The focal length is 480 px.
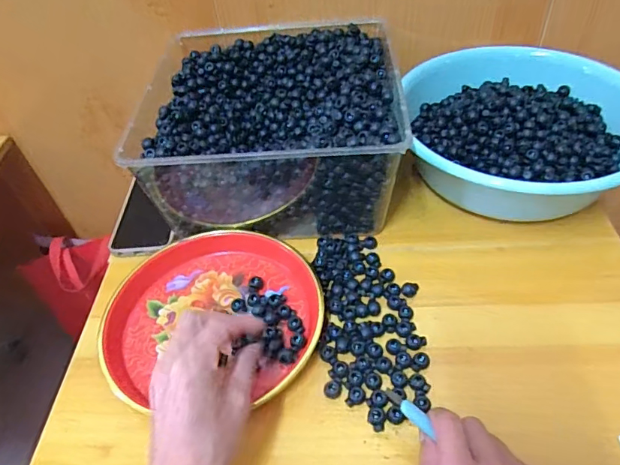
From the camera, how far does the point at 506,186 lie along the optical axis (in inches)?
20.25

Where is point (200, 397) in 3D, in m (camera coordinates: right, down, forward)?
(-0.075, 0.113, 0.326)

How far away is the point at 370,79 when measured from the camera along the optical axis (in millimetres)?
537

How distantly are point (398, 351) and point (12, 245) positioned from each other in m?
0.756

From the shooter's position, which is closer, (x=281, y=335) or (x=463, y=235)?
(x=281, y=335)

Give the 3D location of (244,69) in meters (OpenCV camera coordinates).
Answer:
(-0.086, -0.213, 0.621)

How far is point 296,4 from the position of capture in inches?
23.43

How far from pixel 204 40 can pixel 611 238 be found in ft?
1.796

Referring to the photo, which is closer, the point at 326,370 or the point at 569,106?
the point at 326,370

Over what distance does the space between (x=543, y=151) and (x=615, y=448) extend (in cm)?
30.2

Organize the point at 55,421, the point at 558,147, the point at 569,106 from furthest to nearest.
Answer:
the point at 569,106 → the point at 558,147 → the point at 55,421

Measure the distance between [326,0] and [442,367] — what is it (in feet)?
1.484

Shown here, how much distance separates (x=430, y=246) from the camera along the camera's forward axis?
0.548 metres

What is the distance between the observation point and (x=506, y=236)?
1.789ft

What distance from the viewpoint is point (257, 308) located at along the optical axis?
0.486 metres

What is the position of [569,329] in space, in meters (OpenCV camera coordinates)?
(0.246, 0.092, 0.451)

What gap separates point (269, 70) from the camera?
2.011 ft

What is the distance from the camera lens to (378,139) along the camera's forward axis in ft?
1.533

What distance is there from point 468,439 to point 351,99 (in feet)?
1.132

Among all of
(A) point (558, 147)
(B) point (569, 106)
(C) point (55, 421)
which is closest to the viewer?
(C) point (55, 421)

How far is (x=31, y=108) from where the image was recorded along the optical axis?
2.531 feet

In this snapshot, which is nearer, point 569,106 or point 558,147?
point 558,147

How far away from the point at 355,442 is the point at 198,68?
1.561ft
